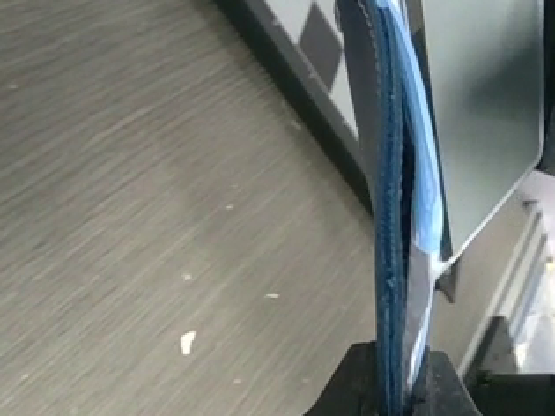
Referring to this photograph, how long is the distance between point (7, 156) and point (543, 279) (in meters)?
0.66

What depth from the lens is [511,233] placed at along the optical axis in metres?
0.73

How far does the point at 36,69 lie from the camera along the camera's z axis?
0.28 m

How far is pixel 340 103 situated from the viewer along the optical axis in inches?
16.54

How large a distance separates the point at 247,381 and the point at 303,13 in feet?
0.61

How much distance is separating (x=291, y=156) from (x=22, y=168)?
167mm

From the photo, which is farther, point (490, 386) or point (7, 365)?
point (490, 386)

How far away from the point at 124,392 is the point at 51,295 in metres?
0.05

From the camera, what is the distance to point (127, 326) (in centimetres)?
30.0

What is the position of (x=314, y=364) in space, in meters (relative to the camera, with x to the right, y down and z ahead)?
(0.021, 0.083, 0.404)

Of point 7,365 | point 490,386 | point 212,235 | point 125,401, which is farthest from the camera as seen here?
point 490,386

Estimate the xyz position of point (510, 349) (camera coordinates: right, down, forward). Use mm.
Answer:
(207, 126, 647)

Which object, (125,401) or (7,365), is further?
(125,401)

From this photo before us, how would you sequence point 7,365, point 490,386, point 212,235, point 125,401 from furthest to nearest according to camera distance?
point 490,386
point 212,235
point 125,401
point 7,365

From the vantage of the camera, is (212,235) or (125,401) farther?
(212,235)

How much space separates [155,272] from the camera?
317 mm

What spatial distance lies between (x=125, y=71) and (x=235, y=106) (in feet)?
0.23

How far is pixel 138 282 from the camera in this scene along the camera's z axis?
307 mm

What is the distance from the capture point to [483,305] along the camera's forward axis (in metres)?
0.63

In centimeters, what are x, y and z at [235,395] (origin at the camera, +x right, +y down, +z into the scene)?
(-1.8, 8.5, 34.6)

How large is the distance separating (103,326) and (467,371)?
0.37 meters

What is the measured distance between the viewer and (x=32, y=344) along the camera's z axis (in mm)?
264

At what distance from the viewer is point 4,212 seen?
26.3cm
